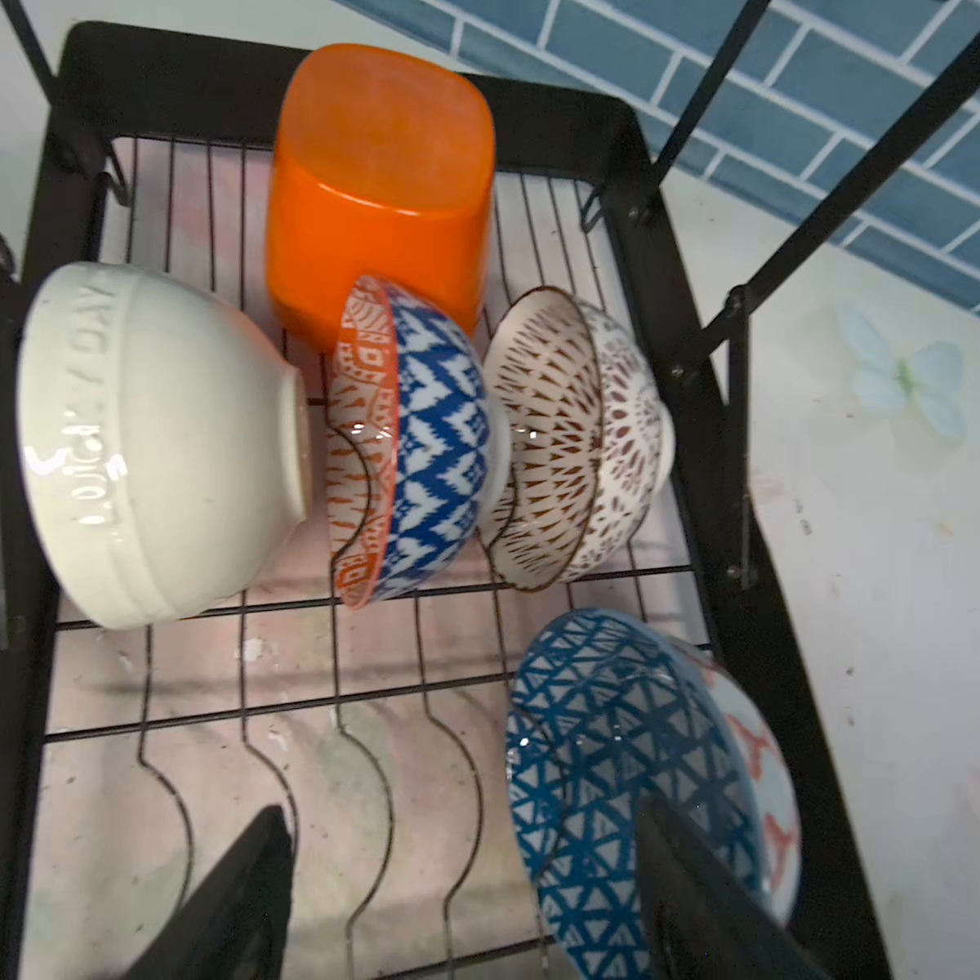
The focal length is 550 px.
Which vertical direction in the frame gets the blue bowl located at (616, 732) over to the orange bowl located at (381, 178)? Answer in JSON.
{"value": "up"}
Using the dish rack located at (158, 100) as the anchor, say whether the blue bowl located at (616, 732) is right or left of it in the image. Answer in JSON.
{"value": "right"}
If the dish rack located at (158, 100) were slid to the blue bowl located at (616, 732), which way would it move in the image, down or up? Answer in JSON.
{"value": "down"}
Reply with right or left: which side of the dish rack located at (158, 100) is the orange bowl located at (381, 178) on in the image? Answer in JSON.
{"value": "right"}
